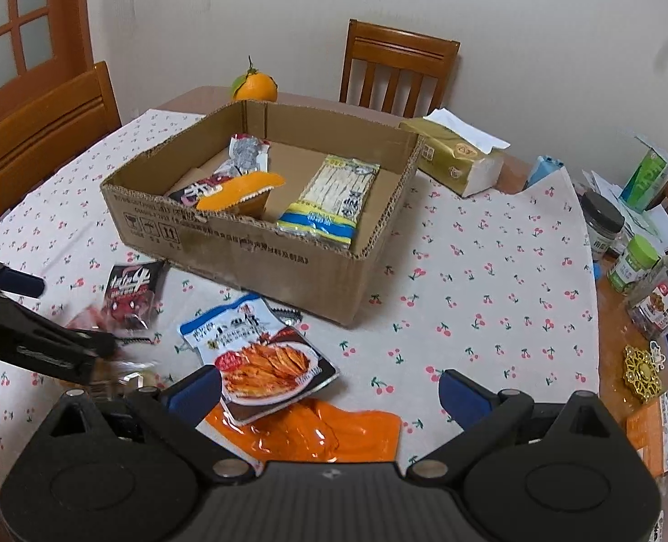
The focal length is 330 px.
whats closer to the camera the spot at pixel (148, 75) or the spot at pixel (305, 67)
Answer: The spot at pixel (305, 67)
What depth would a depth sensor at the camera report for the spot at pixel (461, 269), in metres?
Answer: ~0.330 meters
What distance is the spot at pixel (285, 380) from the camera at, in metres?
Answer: ~0.201 meters
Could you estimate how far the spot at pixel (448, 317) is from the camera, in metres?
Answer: ~0.287 meters
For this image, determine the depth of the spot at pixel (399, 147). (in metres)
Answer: ~0.398 meters
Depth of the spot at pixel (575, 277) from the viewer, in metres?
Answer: ~0.320 meters
